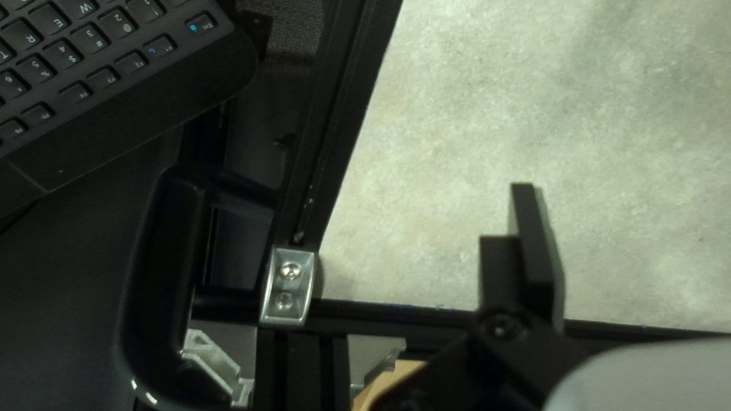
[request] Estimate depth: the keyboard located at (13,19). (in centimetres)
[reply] The depth is 37.9 cm.
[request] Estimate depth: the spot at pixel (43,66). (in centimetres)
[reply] The depth is 39.8 cm.
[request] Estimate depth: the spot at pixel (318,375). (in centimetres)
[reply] The depth is 28.4 cm.
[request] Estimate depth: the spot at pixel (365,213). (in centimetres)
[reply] The depth is 28.1 cm.
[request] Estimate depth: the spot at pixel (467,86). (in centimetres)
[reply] The depth is 24.2 cm.
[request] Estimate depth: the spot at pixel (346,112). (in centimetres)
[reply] The depth is 24.7 cm.
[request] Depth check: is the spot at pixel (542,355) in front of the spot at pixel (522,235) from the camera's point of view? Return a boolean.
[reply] true
